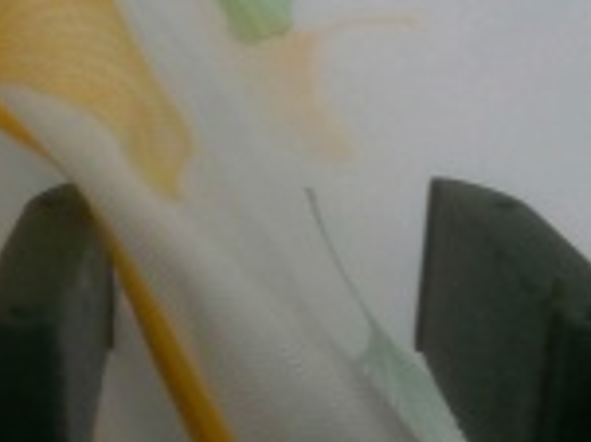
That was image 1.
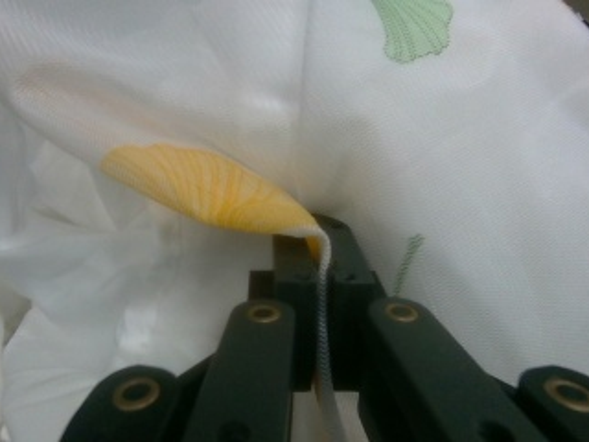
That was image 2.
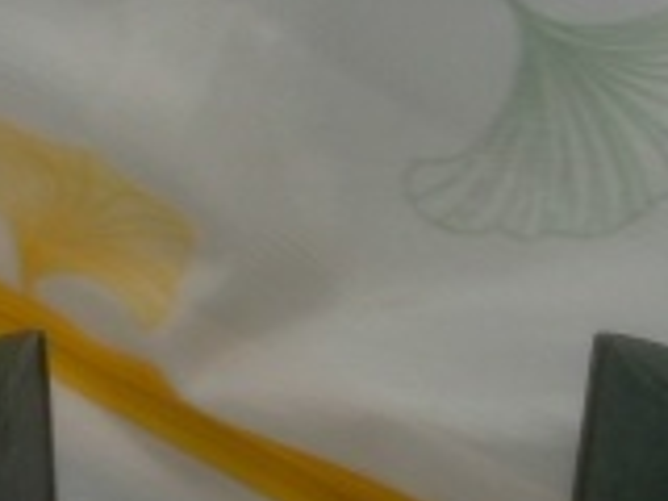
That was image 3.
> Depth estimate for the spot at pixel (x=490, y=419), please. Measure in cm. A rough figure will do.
10
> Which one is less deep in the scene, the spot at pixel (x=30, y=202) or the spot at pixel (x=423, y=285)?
spot at pixel (x=423, y=285)
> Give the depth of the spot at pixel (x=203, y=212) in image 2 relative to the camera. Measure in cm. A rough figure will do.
9
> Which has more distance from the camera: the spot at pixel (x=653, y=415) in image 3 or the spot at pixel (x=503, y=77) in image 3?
spot at pixel (x=503, y=77) in image 3
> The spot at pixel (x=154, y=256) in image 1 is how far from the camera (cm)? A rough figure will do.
10
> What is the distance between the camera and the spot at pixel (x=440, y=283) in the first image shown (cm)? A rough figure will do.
10
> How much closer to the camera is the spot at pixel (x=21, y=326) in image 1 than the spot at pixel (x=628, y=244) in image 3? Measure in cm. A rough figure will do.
4
